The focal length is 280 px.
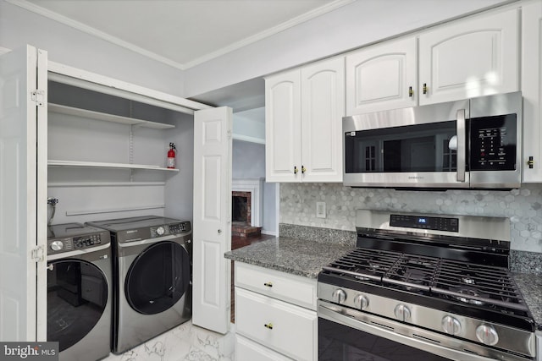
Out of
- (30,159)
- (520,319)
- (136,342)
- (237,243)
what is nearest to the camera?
(520,319)

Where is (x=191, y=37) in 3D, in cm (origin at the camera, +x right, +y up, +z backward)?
(-63, 113, -220)

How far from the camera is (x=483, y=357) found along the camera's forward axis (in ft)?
3.40

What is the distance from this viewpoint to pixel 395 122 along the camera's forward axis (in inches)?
59.1

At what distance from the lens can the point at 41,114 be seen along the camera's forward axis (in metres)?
1.54

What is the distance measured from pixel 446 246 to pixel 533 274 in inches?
15.1

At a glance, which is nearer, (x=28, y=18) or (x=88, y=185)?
(x=28, y=18)

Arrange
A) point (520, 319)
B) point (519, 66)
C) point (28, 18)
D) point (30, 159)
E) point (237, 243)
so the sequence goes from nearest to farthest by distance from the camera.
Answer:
point (520, 319) → point (519, 66) → point (30, 159) → point (28, 18) → point (237, 243)

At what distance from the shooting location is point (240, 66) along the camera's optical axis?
2260 mm

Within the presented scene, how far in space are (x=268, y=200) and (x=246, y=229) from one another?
33.6 inches

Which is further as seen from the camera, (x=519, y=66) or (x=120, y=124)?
(x=120, y=124)

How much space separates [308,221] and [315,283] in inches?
29.9

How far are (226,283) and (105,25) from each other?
2.27 metres

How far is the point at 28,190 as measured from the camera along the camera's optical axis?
1.49 meters

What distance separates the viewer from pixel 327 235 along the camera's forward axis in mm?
2062

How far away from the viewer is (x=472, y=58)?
52.7 inches

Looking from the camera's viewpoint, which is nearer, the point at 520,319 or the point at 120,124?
the point at 520,319

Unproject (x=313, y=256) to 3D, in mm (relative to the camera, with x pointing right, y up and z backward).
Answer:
(264, -470, -1720)

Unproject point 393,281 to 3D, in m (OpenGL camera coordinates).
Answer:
(0.54, -0.45, -1.24)

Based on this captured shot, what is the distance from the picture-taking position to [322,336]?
142 centimetres

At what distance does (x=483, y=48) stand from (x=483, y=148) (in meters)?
0.48

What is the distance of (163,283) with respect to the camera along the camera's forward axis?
2.53 metres

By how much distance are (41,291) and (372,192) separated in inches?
81.1
